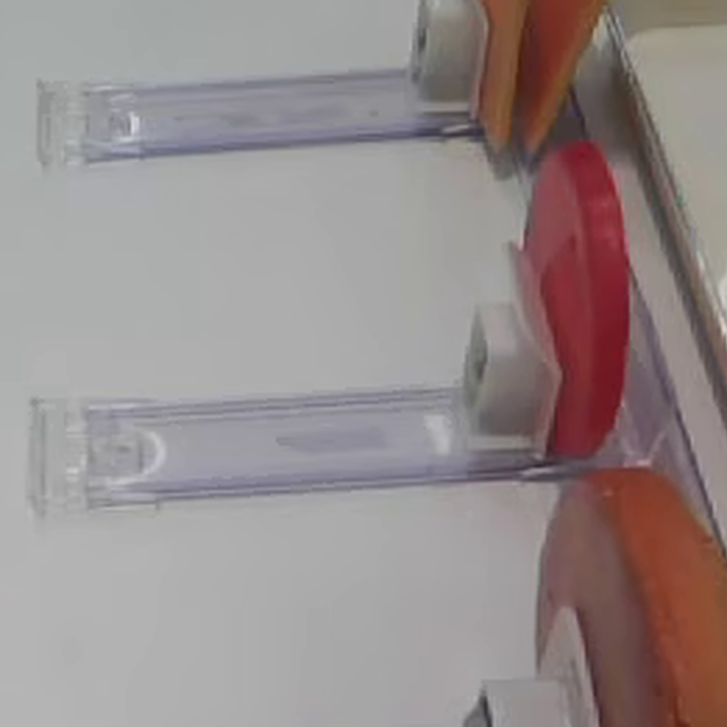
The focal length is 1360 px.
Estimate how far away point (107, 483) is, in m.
0.380
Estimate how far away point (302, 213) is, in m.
0.438
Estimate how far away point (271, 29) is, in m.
0.489
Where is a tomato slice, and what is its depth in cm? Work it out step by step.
Position in the image: (575, 243)
Edges: (562, 148), (600, 444)
Apparent span = √((600 - 562)² + (444 - 148)²) = 298 px
True span ≈ 7.7 cm
Depth = focal length × true span / apparent span = 1360 × 7.7 / 298 = 35.1 cm
